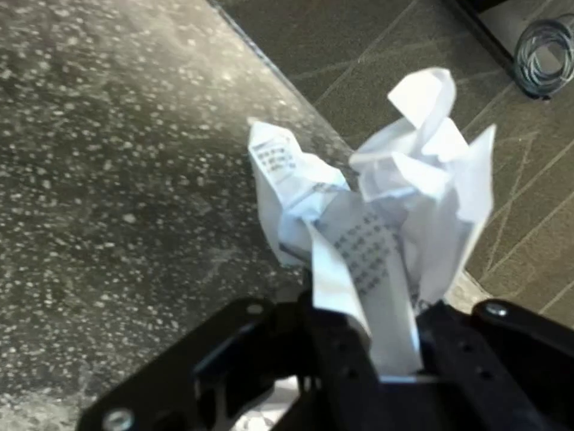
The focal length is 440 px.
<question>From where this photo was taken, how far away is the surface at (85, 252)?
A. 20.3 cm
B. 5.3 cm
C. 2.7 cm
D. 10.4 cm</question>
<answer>A</answer>
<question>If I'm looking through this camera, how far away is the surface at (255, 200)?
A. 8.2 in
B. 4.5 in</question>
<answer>A</answer>
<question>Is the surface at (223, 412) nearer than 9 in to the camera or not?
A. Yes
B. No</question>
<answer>A</answer>
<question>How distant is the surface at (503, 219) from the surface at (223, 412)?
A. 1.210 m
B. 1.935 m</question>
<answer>A</answer>
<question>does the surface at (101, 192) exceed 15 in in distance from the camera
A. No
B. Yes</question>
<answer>A</answer>
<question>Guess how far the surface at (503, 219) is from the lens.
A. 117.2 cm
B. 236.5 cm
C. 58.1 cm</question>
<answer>A</answer>
